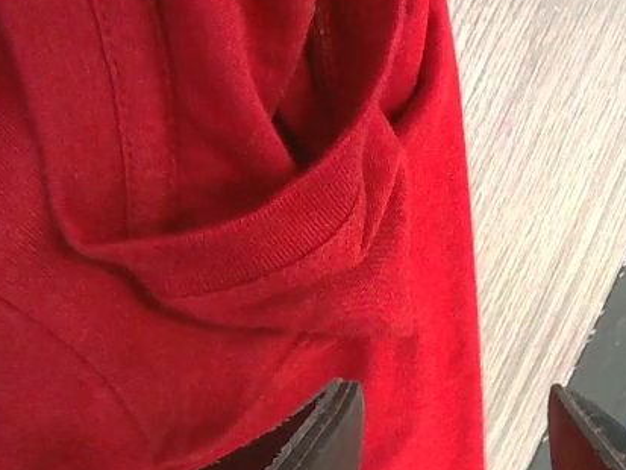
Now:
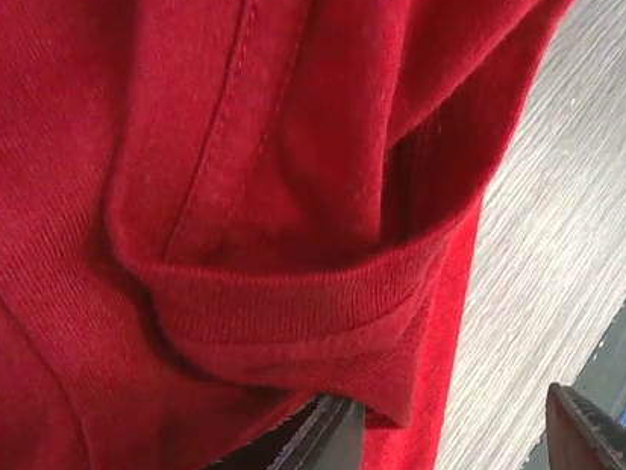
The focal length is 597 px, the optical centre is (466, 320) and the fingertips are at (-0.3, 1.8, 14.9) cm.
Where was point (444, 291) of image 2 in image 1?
[439, 193]
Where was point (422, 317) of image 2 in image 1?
[392, 228]
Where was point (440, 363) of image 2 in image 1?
[459, 261]
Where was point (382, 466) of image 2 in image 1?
[419, 364]
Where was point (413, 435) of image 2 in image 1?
[449, 332]
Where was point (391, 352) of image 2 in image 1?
[359, 268]
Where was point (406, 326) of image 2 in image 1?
[371, 241]
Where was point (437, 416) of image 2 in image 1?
[470, 312]
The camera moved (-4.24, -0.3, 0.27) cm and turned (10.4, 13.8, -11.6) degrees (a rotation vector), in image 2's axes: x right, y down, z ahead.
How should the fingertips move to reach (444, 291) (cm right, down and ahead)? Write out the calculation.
Same point in image 1: (439, 193)
Lens distortion: small
Without the rotation = (439, 193) rotated by (-10.4, -13.8, 11.6) degrees = (309, 283)
Shift in x = 309 − 444 = -135 px
Pixels from centre = 309 − 466 = -157 px
Depth = (focal length × move right − pixels from centre × move ahead) ÷ shift = (597 × (-4.24) − (-157) × 0.27) ÷ (-135) = (-2531.28 − (-42.39)) ÷ (-135) = -2488.89 ÷ (-135) = 18.4 cm
Right of the camera = (x − centre x) × depth ÷ focal length = (444 − 466) × 18.4 ÷ 597 = -0.7 cm
Down from the camera = (y − centre y) × depth ÷ focal length = (291 − 320) × 18.4 ÷ 597 = -0.9 cm
From the fingertips = (right, down, depth) − fingertips = (-0.7, -0.9, 18.4) − (-0.3, 1.8, 14.9) = (-0.4, -2.7, 3.5) cm
Between the fingers? no
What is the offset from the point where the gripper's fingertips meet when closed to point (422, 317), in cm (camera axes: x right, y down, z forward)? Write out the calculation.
Same point in image 1: (392, 228)
Lens distortion: small
Without the rotation = (392, 228) rotated by (-10.4, -13.8, 11.6) degrees = (252, 306)
Shift in x = 252 − 422 = -170 px
Pixels from centre = 252 − 466 = -214 px
Depth = (focal length × move right − pixels from centre × move ahead) ÷ shift = (597 × (-4.24) − (-214) × 0.27) ÷ (-170) = (-2531.28 − (-57.78)) ÷ (-170) = -2473.5 ÷ (-170) = 14.6 cm
Right of the camera = (x − centre x) × depth ÷ focal length = (422 − 466) × 14.6 ÷ 597 = -1.1 cm
Down from the camera = (y − centre y) × depth ÷ focal length = (317 − 320) × 14.6 ÷ 597 = -0.1 cm
From the fingertips = (right, down, depth) − fingertips = (-1.1, -0.1, 14.6) − (-0.3, 1.8, 14.9) = (-0.8, -1.9, -0.3) cm
Between the fingers? maybe
